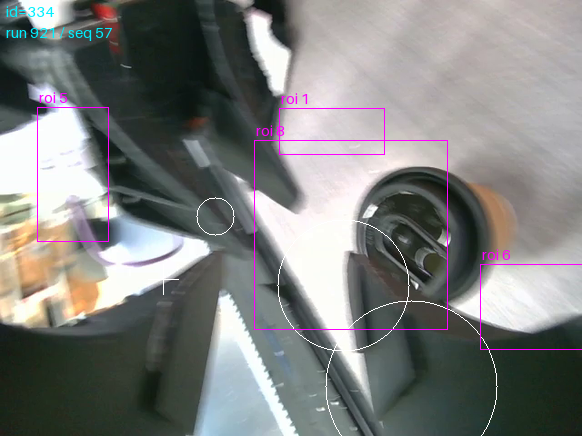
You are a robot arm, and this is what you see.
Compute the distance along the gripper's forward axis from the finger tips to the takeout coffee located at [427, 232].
1.6 inches
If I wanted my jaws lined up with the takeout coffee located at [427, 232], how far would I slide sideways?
right by 3.1 inches
